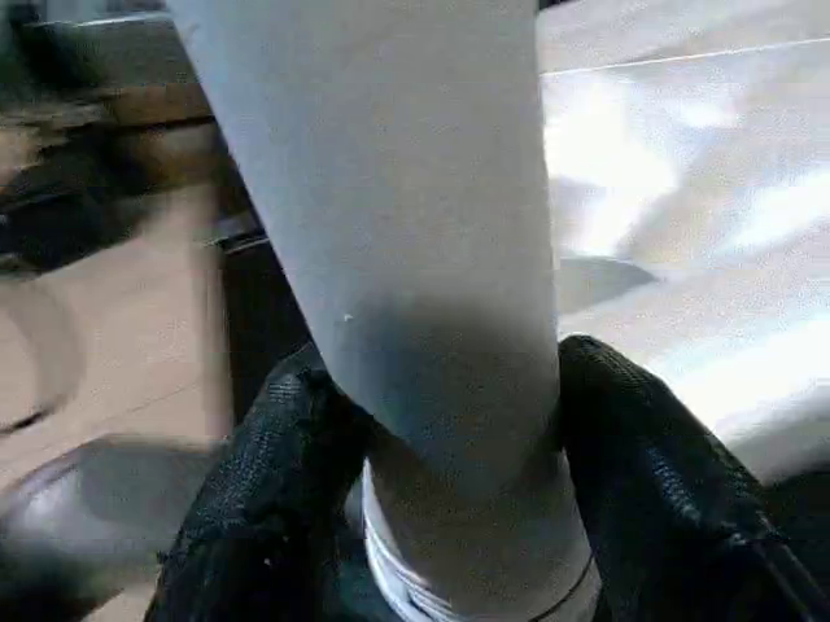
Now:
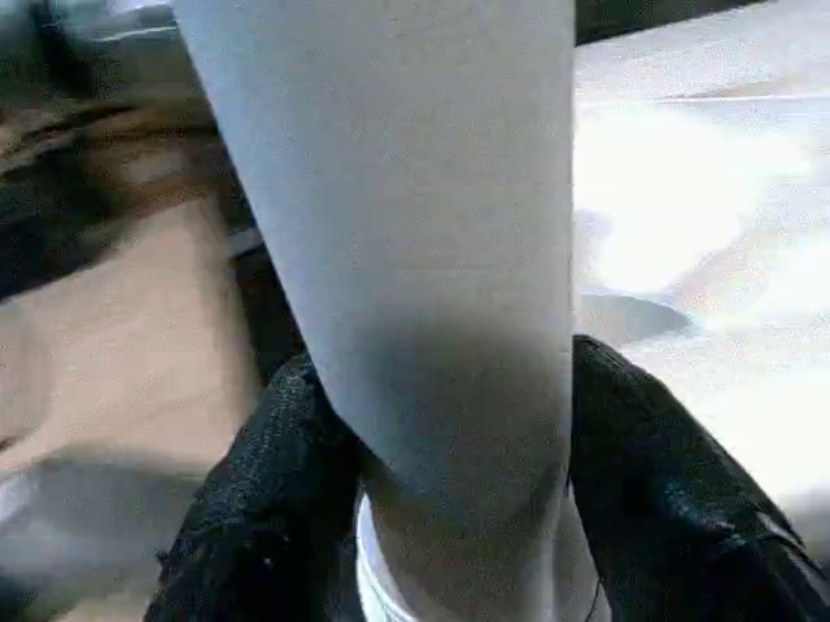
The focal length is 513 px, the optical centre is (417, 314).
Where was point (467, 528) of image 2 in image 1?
moved
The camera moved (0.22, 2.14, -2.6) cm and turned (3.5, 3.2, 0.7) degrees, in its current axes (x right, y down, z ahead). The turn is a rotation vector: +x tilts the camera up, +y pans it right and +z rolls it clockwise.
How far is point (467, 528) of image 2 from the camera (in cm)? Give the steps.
In image 1: it moved, so can't triangulate
Estimated depth ≈ 9.7 cm
